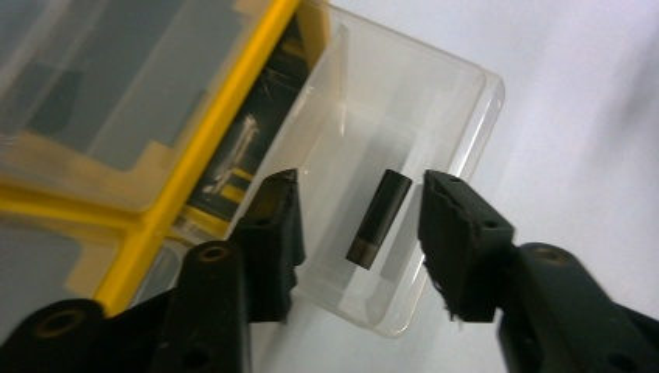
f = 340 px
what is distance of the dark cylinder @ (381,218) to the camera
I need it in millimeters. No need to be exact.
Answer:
198 mm.
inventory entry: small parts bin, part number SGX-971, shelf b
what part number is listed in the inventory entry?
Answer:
SGX-971
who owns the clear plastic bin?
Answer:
i can't tell who owns it from a photo.
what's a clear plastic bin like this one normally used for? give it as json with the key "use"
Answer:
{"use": "storing and sorting small items"}
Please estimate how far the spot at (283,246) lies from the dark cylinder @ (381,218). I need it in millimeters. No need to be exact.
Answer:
126 mm.
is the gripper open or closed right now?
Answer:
it's open, with a gap between its two fingers.
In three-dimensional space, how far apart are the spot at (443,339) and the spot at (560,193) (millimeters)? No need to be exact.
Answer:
126 mm.
